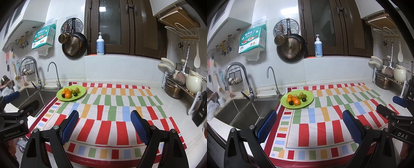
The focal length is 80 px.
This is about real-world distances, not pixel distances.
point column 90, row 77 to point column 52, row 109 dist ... 0.399 m
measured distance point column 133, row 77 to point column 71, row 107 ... 0.522 m
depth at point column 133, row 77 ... 0.633 m
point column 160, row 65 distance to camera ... 0.524 m
